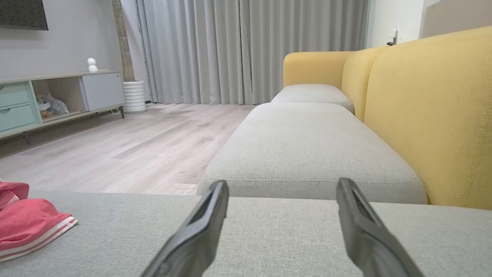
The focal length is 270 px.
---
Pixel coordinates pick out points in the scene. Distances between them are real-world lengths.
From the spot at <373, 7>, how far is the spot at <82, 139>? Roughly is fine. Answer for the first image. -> 3.1 meters
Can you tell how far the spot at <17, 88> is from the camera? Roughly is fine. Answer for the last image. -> 2.1 meters
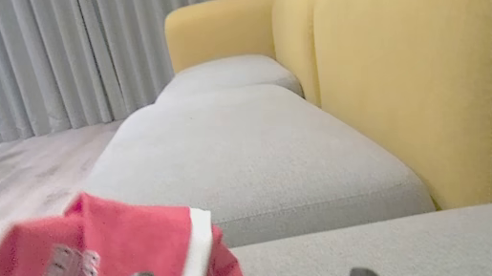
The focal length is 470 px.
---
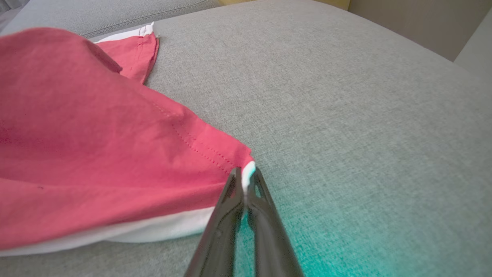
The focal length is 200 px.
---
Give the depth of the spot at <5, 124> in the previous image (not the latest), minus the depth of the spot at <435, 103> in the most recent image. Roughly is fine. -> 3.6 meters
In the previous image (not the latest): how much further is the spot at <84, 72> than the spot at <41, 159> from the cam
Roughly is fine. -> 0.8 meters
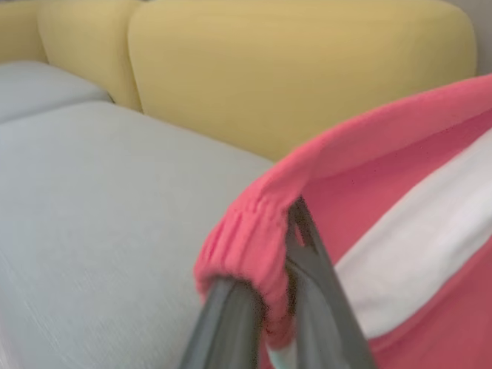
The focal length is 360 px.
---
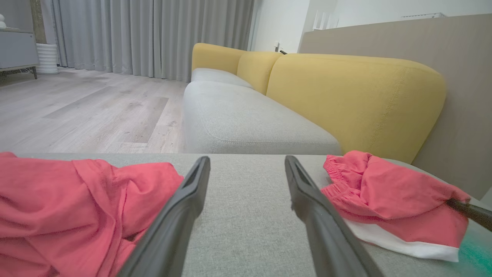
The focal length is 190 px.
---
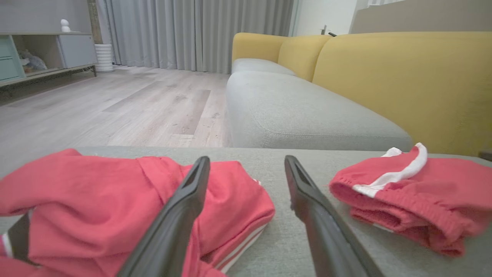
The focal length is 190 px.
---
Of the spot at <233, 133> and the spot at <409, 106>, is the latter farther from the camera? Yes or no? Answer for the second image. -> No
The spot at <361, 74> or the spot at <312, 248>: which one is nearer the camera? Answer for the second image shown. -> The spot at <312, 248>
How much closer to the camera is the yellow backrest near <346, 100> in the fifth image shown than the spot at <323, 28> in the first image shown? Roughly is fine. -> 2.6 meters
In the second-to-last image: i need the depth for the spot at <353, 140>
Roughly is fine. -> 0.8 meters
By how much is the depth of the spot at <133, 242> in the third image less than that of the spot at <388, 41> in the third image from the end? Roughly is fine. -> 0.5 meters
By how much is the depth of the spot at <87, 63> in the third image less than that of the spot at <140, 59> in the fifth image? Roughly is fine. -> 2.9 meters
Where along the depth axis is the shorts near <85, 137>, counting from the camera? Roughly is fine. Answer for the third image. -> 0.1 meters
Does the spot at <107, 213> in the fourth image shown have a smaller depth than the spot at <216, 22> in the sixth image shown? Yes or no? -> Yes
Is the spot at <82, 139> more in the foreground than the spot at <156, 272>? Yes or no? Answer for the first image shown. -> No
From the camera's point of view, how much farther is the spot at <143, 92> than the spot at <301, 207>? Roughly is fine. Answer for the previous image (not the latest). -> 2.0 meters
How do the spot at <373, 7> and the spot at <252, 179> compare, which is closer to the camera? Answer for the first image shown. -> The spot at <252, 179>
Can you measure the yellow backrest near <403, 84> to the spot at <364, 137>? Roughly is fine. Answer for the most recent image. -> 0.4 meters
